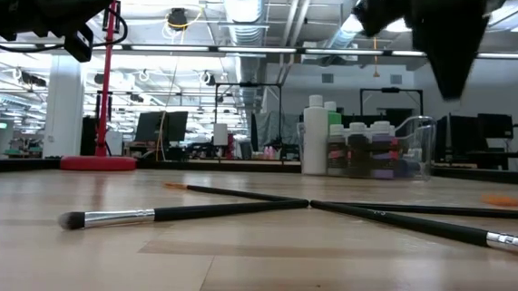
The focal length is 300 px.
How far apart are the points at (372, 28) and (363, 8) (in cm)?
3.9
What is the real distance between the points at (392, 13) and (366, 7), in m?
0.036
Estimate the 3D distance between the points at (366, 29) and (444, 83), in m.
0.096
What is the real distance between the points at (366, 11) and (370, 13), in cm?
0.7
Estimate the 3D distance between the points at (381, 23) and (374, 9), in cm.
4.2
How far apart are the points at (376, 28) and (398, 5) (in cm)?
4.5
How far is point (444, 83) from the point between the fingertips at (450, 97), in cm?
3.4
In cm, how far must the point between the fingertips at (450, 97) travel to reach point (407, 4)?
10.5
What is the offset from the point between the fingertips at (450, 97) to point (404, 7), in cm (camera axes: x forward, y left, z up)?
0.4, 4.6, 9.5
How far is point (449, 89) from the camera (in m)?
0.282
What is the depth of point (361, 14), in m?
0.315
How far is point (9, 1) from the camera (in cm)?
33.7
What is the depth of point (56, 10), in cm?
34.2
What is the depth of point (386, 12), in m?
0.305
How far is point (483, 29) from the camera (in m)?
0.254
